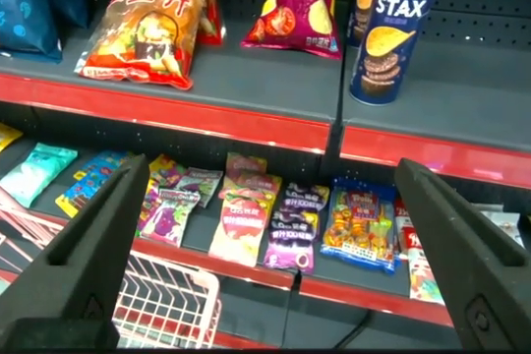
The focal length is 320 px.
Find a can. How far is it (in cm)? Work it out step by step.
Location: (398, 15)
Edges: (364, 40), (410, 55)
Size in pixels = sqrt((410 - 364)^2 + (55 - 40)^2) = 48 px
Actual size ≈ 5.9 cm
Distance from the camera = focal length * actual size / size in pixels = 320 * 5.9 / 48 = 39.3 cm
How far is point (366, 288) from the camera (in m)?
0.685
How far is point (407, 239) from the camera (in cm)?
73.1
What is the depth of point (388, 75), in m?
0.406
